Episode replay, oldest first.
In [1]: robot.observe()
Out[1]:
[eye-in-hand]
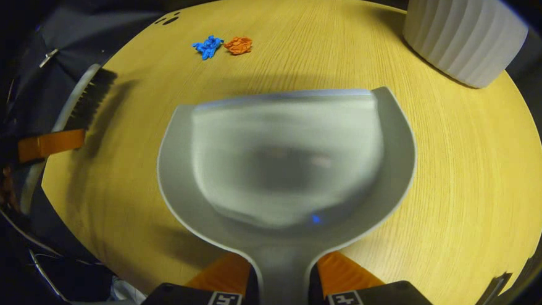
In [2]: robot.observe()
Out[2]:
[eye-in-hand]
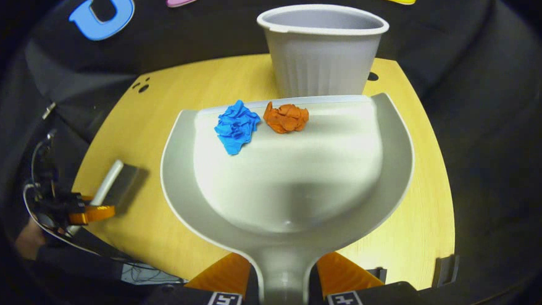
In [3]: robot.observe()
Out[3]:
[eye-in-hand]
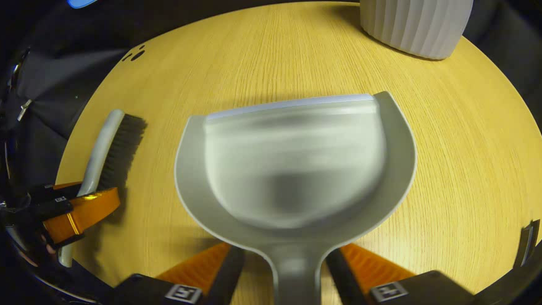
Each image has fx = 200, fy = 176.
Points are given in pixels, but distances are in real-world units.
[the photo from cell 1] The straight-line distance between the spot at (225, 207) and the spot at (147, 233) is 9.7 centimeters.
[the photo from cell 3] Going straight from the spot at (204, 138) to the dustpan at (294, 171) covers 9.4 centimeters.
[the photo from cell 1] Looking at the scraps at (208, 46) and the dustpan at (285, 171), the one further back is the scraps.
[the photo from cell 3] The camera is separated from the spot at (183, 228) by 17.3 centimeters.
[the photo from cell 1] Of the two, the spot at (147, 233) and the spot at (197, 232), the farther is the spot at (147, 233).
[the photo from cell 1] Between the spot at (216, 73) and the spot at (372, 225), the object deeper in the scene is the spot at (216, 73).
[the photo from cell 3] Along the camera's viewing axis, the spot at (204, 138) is 18.5 centimeters out.
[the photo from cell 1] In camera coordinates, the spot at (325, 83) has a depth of 19.6 centimeters.
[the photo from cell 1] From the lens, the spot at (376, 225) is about 9.8 centimeters away.
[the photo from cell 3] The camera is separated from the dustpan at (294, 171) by 16.7 centimeters.
